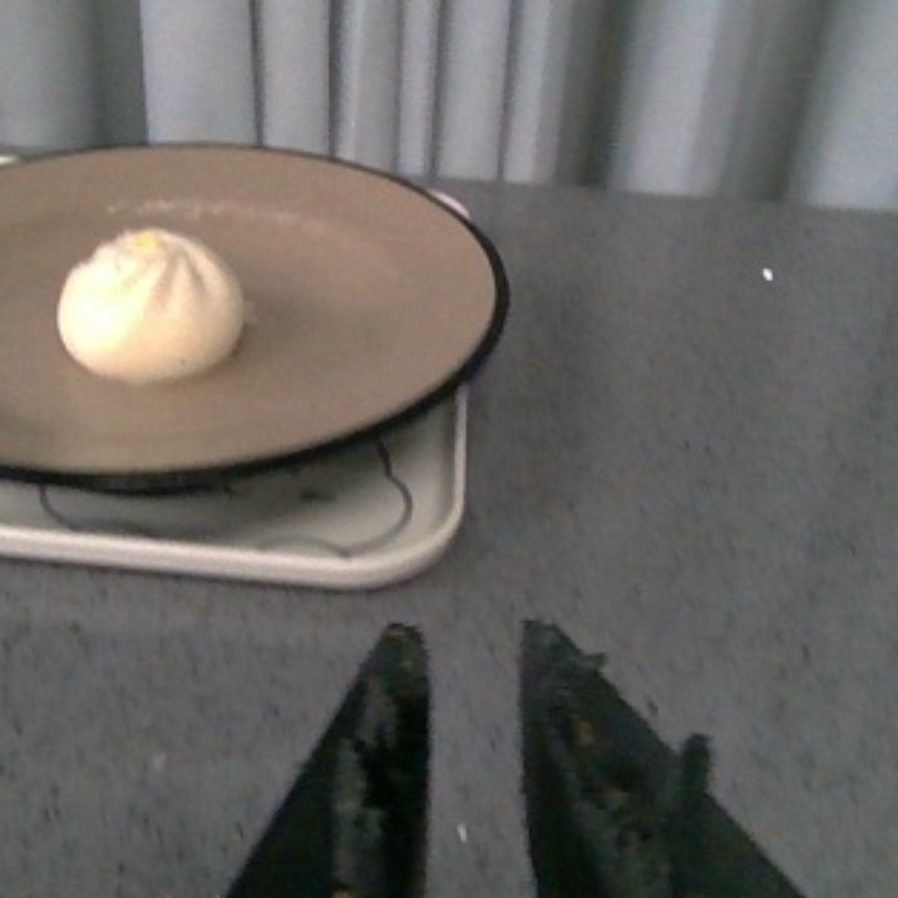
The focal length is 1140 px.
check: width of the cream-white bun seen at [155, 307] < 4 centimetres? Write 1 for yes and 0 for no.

0

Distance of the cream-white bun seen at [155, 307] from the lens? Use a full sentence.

The distance between the camera and the cream-white bun seen at [155, 307] comes out to 35 centimetres.

